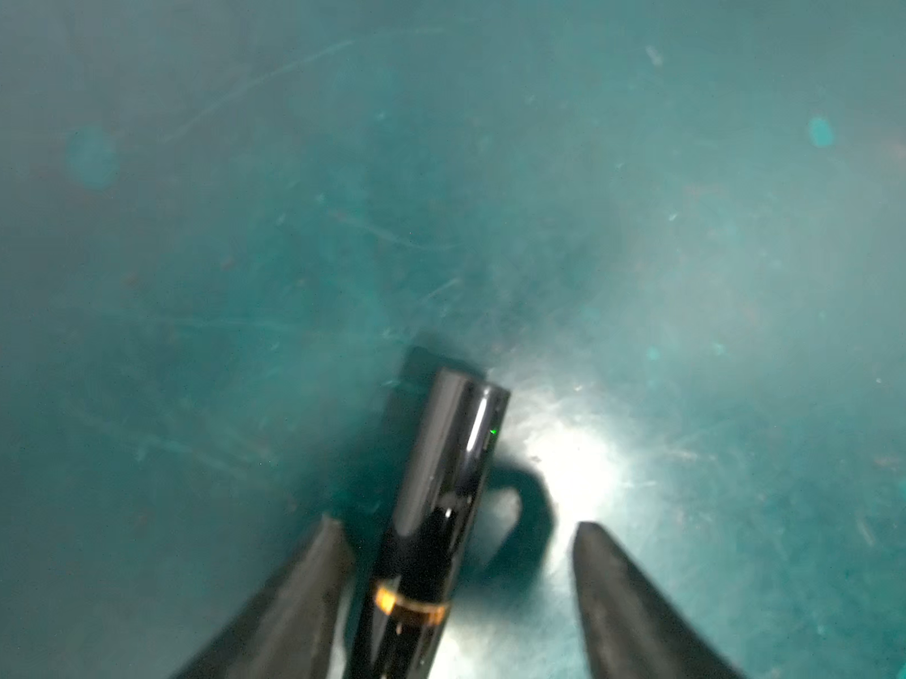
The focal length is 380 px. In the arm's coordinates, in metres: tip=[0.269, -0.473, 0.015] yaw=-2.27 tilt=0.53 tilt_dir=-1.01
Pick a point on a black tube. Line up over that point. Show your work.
Black tube: pixel (405, 604)
Going straight down, the gripper lands at: (458, 543)
Gap right in the picture ≈ -0.014 m
Gap up in the picture ≈ -0.009 m
Picture right, in the arm's axes = (cos(yaw), sin(yaw)) = (cos(-2.27), sin(-2.27)) = (-0.644, -0.765)
Picture up, in the arm's axes = (-sin(yaw), cos(yaw)) = (0.765, -0.644)
Move = gap right × picture right + gap up × picture up = -0.014 × (-0.644, -0.765) + (-0.009) × (0.765, -0.644) = (0.002, 0.017) m
Goal = tip + move = (0.269, -0.473) + (0.002, 0.017) = (0.271, -0.456) m
Length of the move = √(0.002² + 0.017²) = 0.017 m
Lined up before moving (within 0.02 m)? 0.017 < 0.02, so yes
